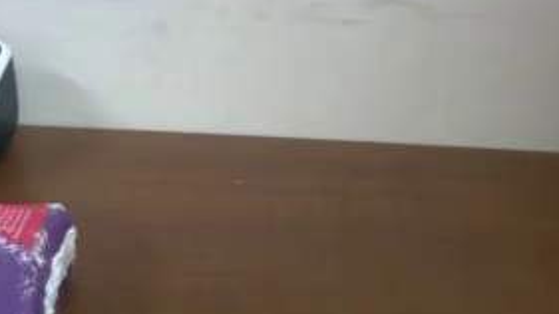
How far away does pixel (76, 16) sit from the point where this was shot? approximately 23.3 in
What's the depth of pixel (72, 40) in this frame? approximately 23.6 in
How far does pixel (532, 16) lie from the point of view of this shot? approximately 23.8 in
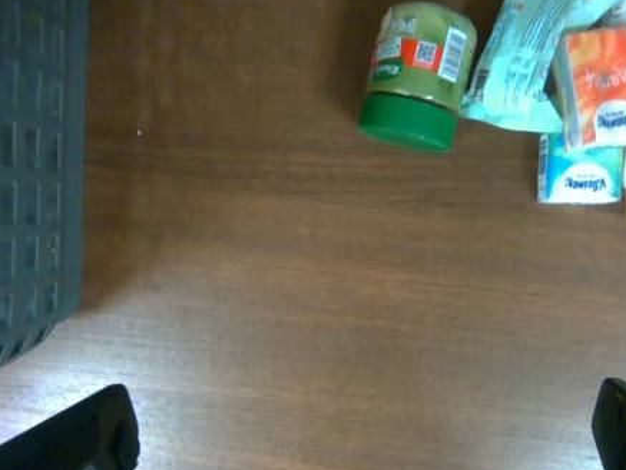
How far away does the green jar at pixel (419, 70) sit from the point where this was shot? approximately 11.5 in
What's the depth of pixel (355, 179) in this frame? approximately 14.5 in
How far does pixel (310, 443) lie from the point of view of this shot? approximately 15.2 in
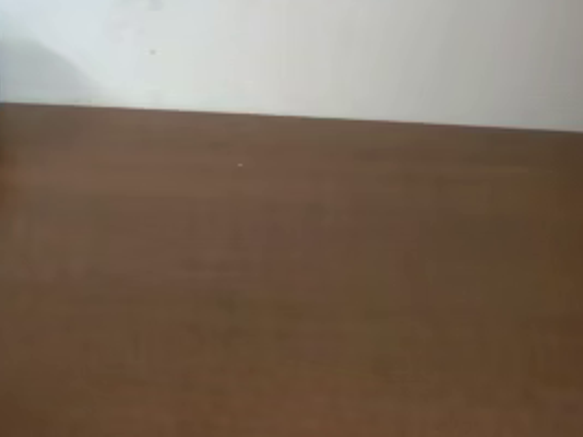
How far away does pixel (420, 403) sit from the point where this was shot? approximately 13.6 in
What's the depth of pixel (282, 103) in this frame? approximately 24.9 in
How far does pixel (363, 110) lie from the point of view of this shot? approximately 25.1 in
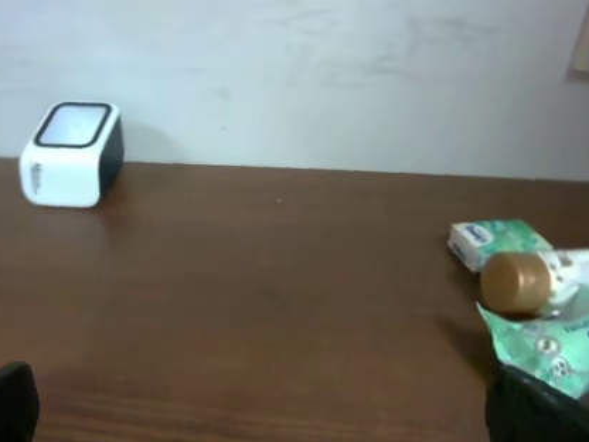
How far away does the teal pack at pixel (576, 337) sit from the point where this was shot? approximately 11.7 in
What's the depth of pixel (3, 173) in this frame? approximately 22.7 in
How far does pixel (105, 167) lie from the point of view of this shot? approximately 20.2 in
